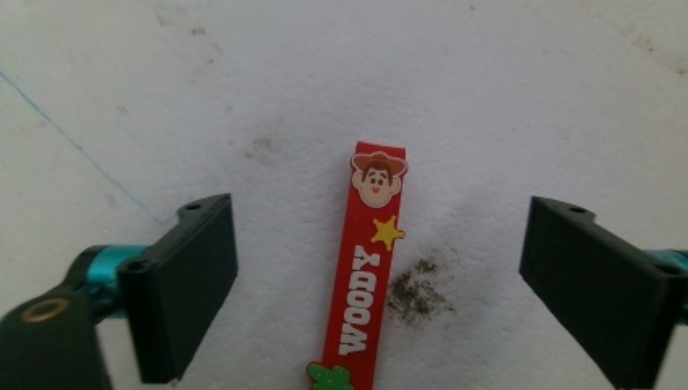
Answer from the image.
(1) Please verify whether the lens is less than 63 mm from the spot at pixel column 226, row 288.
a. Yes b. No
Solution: b.
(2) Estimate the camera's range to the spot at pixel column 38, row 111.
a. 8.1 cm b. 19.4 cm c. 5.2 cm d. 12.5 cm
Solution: d.
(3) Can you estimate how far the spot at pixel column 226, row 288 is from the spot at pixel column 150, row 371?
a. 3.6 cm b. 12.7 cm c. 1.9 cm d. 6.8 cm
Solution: a.
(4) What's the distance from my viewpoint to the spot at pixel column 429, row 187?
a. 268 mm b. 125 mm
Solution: b.
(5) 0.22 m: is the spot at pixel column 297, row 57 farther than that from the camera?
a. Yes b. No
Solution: b.
